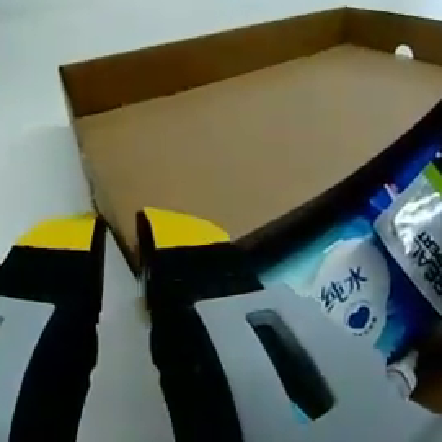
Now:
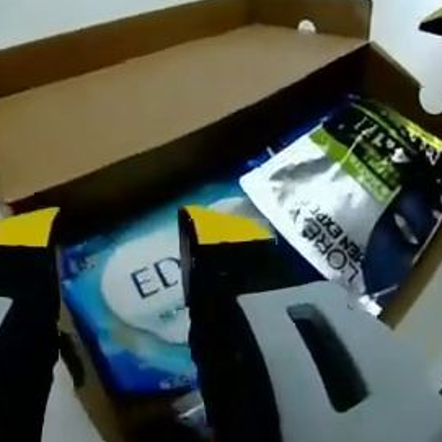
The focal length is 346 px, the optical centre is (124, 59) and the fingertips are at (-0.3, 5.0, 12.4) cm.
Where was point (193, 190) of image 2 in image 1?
[324, 231]
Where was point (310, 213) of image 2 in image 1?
[431, 255]
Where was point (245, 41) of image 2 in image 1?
[338, 63]
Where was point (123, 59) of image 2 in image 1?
[222, 77]
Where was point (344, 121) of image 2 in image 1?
out of view
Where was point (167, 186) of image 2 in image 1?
[301, 229]
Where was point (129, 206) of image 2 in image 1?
[262, 249]
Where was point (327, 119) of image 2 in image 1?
[434, 155]
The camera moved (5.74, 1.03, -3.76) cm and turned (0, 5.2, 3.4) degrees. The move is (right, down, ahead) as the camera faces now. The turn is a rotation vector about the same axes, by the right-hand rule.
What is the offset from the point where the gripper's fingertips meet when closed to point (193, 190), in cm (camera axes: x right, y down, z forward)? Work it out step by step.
Match in image 1: (324, 231)
Lens distortion: too large to triangulate
Depth ≈ 20.3 cm
Right of the camera ≈ 4.3 cm
Down from the camera ≈ 8.2 cm
From the fingertips = (right, down, depth) − fingertips = (4.3, 8.2, 20.3) − (-0.3, 5.0, 12.4) = (4.6, 3.2, 7.9) cm
If I closed now, would that point be between the fingertips? no
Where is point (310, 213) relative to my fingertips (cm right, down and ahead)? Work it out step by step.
Match in image 1: (431, 255)
Lens distortion: too large to triangulate
Depth ≈ 15.7 cm
Right of the camera ≈ 10.3 cm
Down from the camera ≈ 8.6 cm
From the fingertips = (right, down, depth) − fingertips = (10.3, 8.6, 15.7) − (-0.3, 5.0, 12.4) = (10.6, 3.6, 3.3) cm
If I closed now, would that point be between the fingertips? no
